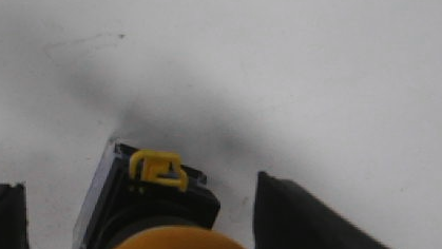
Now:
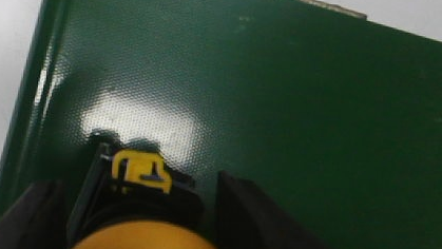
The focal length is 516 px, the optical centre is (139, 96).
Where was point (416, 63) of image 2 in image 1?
out of view
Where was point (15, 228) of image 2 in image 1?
on the gripper
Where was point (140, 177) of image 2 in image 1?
moved
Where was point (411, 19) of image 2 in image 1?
out of view
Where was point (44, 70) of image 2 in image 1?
out of view
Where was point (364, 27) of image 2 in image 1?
out of view
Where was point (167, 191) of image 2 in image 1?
moved
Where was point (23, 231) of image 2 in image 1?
on the gripper
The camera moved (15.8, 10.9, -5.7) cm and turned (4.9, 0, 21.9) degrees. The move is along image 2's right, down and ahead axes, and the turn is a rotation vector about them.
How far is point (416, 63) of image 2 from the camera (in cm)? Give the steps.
In image 1: out of view, so can't triangulate
Depth ≈ 18.7 cm
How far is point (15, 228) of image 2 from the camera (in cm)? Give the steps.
In image 1: it moves with the camera, so can't triangulate
Depth ≈ 9.9 cm
